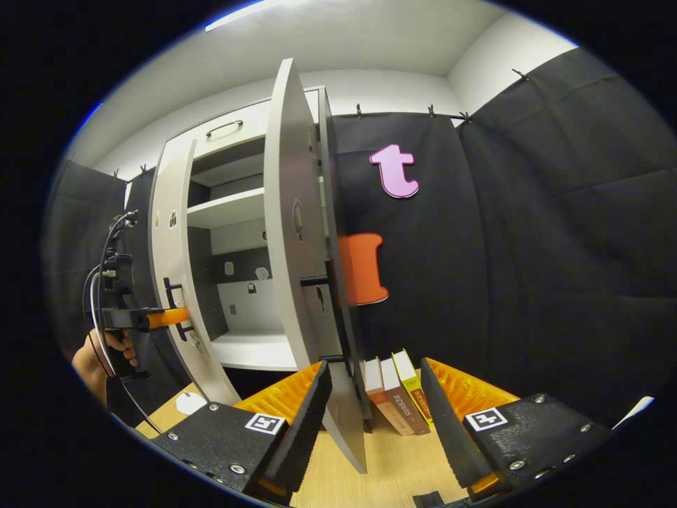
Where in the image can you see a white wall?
[384,92]

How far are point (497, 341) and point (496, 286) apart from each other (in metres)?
0.133

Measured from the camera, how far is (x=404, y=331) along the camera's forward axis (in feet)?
1.286

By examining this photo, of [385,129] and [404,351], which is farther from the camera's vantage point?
[385,129]

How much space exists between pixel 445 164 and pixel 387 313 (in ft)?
1.154

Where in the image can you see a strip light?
(243, 14)

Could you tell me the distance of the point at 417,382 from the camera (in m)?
0.184

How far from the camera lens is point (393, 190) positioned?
0.388 meters

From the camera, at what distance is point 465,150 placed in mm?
374

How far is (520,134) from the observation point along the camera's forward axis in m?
0.231

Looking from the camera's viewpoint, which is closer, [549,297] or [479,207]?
[549,297]

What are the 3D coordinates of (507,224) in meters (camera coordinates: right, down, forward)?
(0.293, -0.063, 0.313)

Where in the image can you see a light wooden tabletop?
(398, 466)

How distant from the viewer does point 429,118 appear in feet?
1.278

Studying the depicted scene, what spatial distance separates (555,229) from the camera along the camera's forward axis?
0.215 metres

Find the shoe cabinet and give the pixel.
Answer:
[230,134]

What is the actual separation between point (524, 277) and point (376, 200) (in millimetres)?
309

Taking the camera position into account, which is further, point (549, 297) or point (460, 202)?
point (460, 202)

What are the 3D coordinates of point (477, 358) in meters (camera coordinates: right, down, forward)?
(0.283, 0.252, 0.359)

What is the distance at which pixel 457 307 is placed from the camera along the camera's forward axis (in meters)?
0.374

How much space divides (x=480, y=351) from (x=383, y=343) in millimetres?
210

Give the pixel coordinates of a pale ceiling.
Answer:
(341,39)
